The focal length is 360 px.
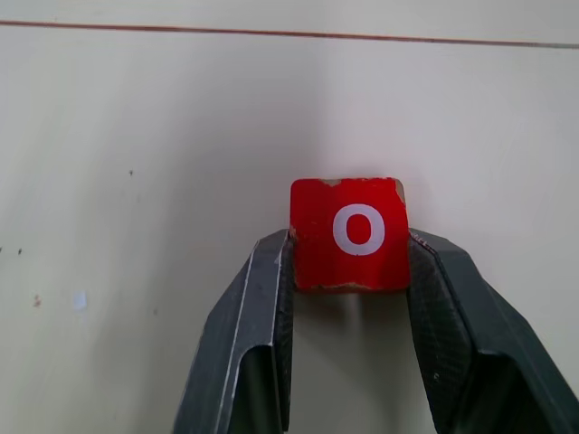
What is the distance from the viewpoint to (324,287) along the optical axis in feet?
0.304

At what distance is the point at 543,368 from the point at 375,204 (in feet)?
0.174

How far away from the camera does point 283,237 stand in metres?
0.093

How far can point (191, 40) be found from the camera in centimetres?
14.2

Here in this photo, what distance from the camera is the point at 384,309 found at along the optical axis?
0.103m

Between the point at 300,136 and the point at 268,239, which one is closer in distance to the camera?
the point at 268,239

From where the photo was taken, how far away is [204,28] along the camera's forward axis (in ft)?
0.470

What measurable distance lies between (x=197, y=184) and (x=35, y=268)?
56 millimetres

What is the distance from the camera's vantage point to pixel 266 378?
0.064 meters

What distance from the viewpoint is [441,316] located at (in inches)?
2.73

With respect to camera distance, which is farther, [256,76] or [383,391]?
[256,76]

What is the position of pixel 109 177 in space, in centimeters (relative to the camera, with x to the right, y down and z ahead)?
(-6.0, -1.3, 12.1)

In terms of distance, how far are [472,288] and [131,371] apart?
8.9 cm

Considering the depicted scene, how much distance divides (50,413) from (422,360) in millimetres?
98

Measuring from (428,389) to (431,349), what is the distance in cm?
1.0

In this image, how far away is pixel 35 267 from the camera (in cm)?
11.0

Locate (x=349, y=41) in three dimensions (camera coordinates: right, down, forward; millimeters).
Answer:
(25, -69, 140)

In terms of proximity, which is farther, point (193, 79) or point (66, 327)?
point (193, 79)

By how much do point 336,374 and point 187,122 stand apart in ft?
0.317

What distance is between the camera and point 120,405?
95mm

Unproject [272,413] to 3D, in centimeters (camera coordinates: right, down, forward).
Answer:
(-0.2, 3.8, 6.8)
